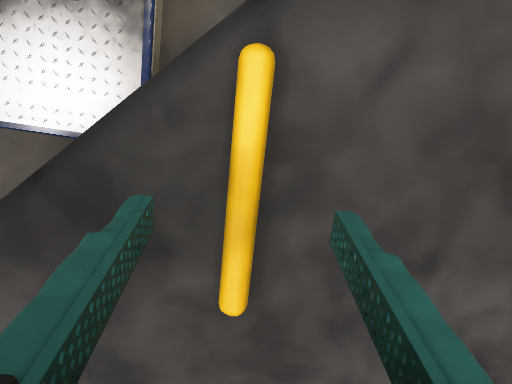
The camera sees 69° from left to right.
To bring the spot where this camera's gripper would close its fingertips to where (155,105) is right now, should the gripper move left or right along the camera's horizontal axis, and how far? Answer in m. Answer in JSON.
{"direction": "left", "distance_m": 0.049}

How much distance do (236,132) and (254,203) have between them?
0.040 m

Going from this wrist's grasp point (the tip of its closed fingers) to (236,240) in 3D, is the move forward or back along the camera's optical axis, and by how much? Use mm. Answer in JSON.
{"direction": "forward", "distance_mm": 40}

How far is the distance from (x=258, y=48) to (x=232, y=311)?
15.0 cm

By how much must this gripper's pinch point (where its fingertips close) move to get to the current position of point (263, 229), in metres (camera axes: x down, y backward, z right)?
(0.010, -0.057, 0.010)

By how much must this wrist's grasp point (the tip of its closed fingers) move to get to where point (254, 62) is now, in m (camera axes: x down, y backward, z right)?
(-0.074, -0.006, 0.005)

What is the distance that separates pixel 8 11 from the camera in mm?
792

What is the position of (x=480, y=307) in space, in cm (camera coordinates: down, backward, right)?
(7.8, -25.0, 15.2)

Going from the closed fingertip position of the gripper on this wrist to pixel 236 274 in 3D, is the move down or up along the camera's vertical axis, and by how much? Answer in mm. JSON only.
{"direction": "down", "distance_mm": 35}

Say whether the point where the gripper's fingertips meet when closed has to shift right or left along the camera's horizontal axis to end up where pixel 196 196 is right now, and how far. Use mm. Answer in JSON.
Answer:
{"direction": "left", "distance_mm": 30}

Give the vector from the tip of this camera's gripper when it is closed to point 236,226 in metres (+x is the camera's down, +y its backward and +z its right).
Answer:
(0.006, -0.037, -0.006)

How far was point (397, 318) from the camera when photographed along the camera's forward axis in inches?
3.93

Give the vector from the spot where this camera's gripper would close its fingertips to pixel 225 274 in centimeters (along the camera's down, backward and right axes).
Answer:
(3.6, -5.0, -1.3)

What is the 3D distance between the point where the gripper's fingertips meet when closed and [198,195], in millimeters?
57

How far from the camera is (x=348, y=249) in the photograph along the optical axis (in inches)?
5.68

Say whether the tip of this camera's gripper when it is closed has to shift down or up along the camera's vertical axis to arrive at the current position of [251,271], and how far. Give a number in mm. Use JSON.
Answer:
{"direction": "down", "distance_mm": 38}

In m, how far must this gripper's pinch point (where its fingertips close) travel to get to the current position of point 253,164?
0.037

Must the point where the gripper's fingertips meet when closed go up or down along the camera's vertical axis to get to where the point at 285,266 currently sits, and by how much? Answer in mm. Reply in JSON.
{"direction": "down", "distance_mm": 35}

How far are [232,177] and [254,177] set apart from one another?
1.2 cm

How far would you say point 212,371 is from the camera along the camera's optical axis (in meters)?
0.265
